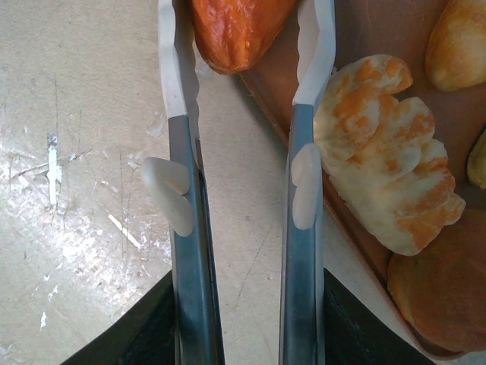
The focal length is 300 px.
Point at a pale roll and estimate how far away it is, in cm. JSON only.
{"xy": [380, 152], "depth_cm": 14.7}
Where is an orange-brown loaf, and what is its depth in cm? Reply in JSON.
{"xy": [235, 26], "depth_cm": 11.2}
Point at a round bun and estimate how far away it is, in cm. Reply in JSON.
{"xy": [444, 281], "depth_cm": 17.3}
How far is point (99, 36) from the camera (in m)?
0.16
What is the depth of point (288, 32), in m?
0.17
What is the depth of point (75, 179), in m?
0.17
